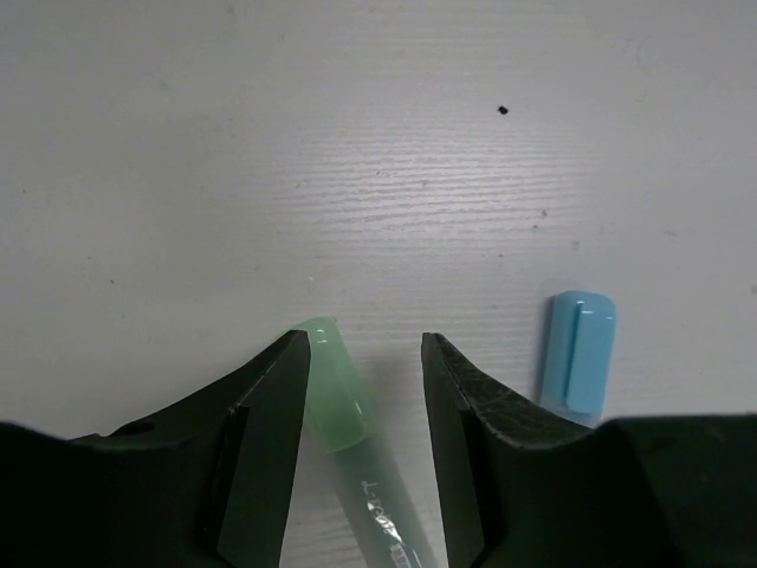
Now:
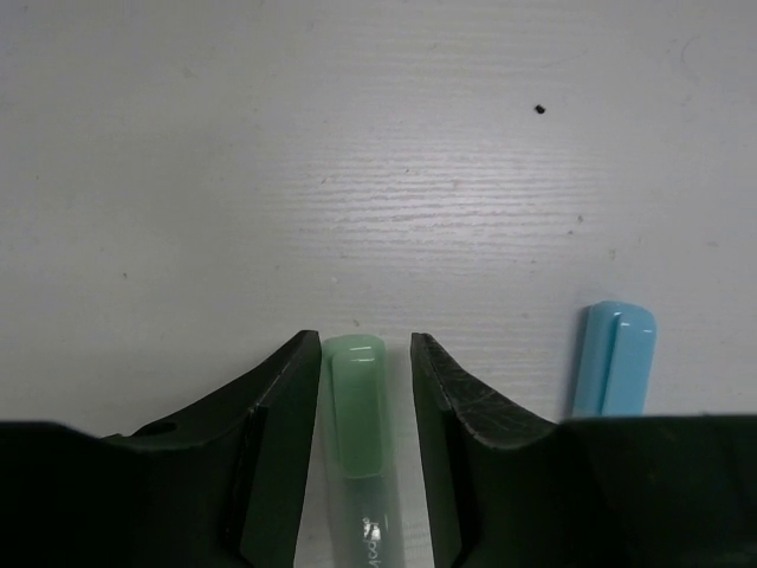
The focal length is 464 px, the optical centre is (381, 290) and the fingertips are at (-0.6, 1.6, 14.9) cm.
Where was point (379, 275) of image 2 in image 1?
[354, 273]
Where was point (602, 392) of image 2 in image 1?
[567, 377]
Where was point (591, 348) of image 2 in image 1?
[557, 335]
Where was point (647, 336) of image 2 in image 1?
[609, 323]
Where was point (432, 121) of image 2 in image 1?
[400, 125]
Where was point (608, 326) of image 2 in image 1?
[572, 314]
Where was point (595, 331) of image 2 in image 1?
[560, 320]
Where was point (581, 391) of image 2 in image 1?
[548, 376]
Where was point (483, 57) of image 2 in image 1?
[447, 62]
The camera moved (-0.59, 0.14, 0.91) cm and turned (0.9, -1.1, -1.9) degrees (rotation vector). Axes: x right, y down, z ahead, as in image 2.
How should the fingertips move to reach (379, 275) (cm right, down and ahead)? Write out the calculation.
Same point in image 1: (354, 273)
Lens distortion: small
With the camera's turn undone = (354, 273) rotated by (-0.9, 1.1, 1.9) degrees = (363, 280)
Disparity in x = 363 - 379 = -16 px
Pixels from centre = 363 - 381 = -18 px
Depth = (focal length * move right - pixels from centre * move ahead) / disparity = (464 * (-0.59) - (-18) * 0.91) / (-16) = (-273.76 - (-16.38)) / (-16) = -257.38 / (-16) = 16.1 cm
Right of the camera = (x - centre x) * depth / focal length = (379 - 381) * 16.1 / 464 = -0.1 cm
Down from the camera = (y - centre y) * depth / focal length = (275 - 290) * 16.1 / 464 = -0.5 cm
From the fingertips = (right, down, depth) - fingertips = (-0.1, -0.5, 16.1) - (-0.6, 1.6, 14.9) = (0.5, -2.1, 1.2) cm
Between the fingers? no
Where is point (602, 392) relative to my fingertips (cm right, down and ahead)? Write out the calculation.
Same point in image 1: (567, 377)
Lens distortion: small
With the camera's turn undone = (567, 377) rotated by (-0.9, 1.1, 1.9) degrees = (575, 392)
Disparity in x = 575 - 602 = -27 px
Pixels from centre = 575 - 381 = 194 px
Depth = (focal length * move right - pixels from centre * move ahead) / disparity = (464 * (-0.59) - 194 * 0.91) / (-27) = (-273.76 - 176.54) / (-27) = -450.3 / (-27) = 16.7 cm
Right of the camera = (x - centre x) * depth / focal length = (602 - 381) * 16.7 / 464 = 8.0 cm
Down from the camera = (y - centre y) * depth / focal length = (392 - 290) * 16.7 / 464 = 3.7 cm
From the fingertips = (right, down, depth) - fingertips = (8.0, 3.7, 16.7) - (-0.6, 1.6, 14.9) = (8.6, 2.1, 1.8) cm
Between the fingers? no
